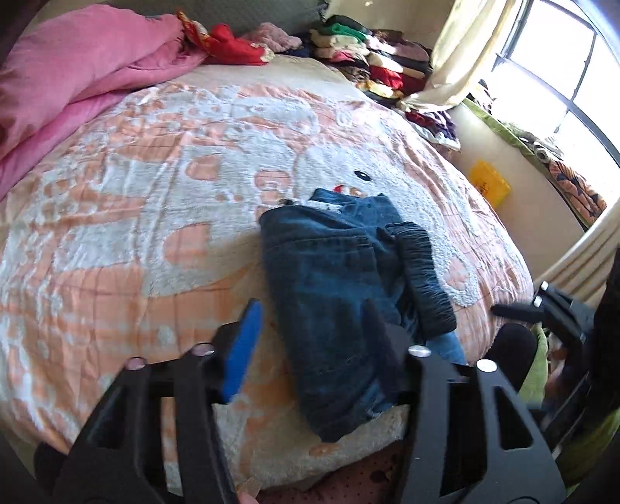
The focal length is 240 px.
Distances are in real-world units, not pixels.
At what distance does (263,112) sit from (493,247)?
53.7 centimetres

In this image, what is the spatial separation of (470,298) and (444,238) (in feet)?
0.336

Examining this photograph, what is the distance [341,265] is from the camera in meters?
0.183

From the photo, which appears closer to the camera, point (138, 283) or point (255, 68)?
point (138, 283)

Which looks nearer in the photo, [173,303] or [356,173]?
[173,303]

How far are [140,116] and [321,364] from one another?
1.600ft

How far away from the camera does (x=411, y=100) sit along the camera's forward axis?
1398 millimetres

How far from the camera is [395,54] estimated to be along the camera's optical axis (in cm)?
130.3

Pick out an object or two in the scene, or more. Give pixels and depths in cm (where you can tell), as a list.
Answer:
- window (562, 78)
- pink quilt (77, 66)
- dark elastic waistband (422, 271): 19.0 cm

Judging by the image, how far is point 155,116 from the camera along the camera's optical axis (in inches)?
12.75

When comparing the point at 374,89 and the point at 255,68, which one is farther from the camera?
the point at 374,89

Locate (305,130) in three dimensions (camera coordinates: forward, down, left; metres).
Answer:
(0.413, -0.220, 0.006)

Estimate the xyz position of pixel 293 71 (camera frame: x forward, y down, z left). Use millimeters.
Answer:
(861, -789, 71)

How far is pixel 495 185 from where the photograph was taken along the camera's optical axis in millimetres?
1224

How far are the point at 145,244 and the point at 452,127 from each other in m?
1.860

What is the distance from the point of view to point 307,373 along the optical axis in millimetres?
145

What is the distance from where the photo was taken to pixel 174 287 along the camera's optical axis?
0.174 m

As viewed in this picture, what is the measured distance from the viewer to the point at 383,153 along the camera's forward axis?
0.457m
